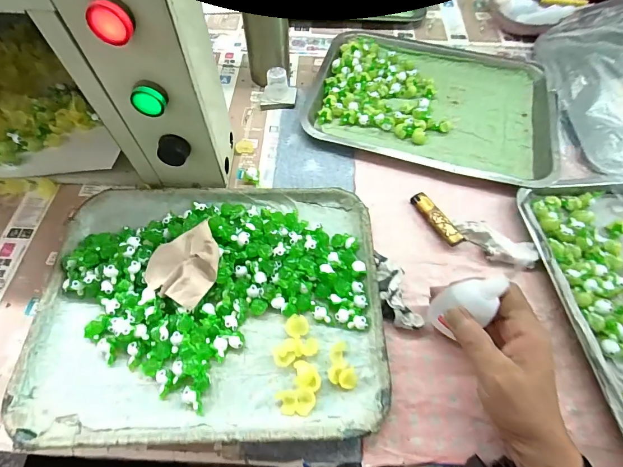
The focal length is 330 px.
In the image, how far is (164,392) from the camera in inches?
12.01

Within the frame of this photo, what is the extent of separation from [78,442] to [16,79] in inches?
20.46

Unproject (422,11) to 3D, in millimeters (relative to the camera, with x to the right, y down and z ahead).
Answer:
(204, -407, 606)

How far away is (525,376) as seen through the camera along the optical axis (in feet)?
0.85

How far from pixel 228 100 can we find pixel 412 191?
31.1cm

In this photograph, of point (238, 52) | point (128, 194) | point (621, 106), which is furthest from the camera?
point (238, 52)

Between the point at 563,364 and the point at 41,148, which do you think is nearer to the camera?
the point at 563,364

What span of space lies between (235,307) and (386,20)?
58.4 centimetres

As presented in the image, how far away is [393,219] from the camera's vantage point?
412 mm

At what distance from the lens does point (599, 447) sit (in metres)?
0.30

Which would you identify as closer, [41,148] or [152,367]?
[152,367]

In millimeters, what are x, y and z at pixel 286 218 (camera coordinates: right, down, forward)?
(-29, -18, 387)

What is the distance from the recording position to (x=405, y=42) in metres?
0.58

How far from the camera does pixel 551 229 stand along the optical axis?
391 millimetres

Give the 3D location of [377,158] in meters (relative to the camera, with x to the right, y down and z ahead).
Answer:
(0.090, -0.103, 0.455)

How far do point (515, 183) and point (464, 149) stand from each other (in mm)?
90

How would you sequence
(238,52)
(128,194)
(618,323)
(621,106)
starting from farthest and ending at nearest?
(238,52), (621,106), (128,194), (618,323)

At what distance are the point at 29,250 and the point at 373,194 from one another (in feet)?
1.36

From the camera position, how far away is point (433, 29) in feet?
2.00

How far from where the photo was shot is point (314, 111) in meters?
0.49

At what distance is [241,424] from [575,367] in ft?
1.07

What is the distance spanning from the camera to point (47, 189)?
16.53 inches
